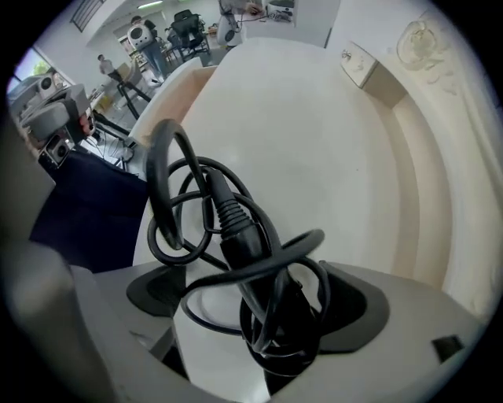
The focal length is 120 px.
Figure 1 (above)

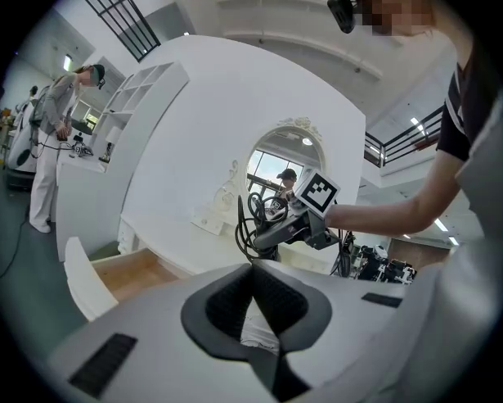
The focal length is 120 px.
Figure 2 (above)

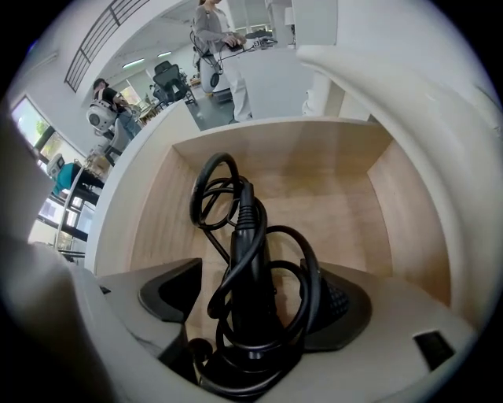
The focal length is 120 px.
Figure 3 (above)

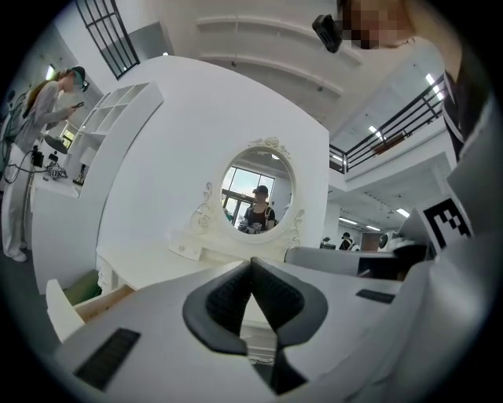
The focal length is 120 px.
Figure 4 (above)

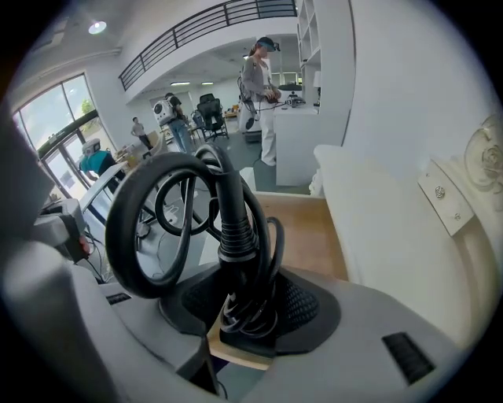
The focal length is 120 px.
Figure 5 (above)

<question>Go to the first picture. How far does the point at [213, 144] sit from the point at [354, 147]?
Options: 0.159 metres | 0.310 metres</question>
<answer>0.159 metres</answer>
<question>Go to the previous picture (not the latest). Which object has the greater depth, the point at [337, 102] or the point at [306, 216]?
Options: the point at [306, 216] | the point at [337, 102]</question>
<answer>the point at [337, 102]</answer>
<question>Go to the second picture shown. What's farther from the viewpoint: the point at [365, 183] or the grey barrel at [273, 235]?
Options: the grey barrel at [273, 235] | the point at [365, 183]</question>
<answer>the point at [365, 183]</answer>
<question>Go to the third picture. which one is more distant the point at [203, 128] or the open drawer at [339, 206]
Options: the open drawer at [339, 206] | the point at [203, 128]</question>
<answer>the point at [203, 128]</answer>
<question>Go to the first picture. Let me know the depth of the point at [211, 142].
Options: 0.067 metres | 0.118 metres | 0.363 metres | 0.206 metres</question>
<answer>0.118 metres</answer>
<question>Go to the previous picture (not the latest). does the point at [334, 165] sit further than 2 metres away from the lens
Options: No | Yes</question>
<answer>Yes</answer>
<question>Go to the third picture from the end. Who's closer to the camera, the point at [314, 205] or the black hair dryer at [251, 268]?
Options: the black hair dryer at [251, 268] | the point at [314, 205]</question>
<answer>the black hair dryer at [251, 268]</answer>
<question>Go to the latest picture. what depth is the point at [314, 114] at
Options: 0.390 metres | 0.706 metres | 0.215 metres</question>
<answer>0.706 metres</answer>
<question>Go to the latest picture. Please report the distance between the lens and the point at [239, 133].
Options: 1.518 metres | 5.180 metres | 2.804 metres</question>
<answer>2.804 metres</answer>
